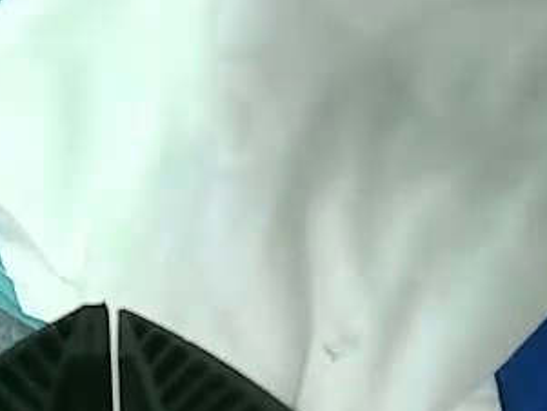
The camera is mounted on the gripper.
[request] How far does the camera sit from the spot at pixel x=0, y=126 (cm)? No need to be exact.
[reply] 20
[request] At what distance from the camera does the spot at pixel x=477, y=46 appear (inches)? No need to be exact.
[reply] 8
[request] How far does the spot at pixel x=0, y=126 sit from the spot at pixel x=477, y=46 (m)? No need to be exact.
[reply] 0.12
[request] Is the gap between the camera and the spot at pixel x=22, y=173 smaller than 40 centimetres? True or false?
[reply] true
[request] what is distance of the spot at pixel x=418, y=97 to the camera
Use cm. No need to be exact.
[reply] 20
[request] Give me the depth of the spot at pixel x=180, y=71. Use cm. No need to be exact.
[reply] 19
